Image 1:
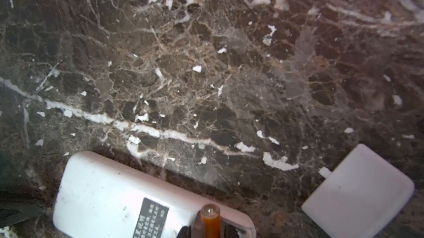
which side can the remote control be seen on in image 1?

Left.

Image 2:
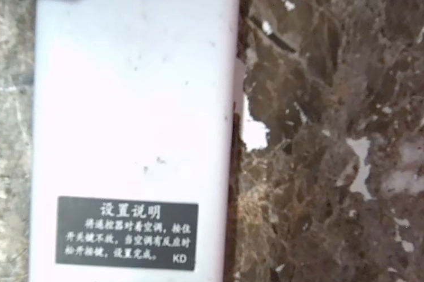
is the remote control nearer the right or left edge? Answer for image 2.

Left.

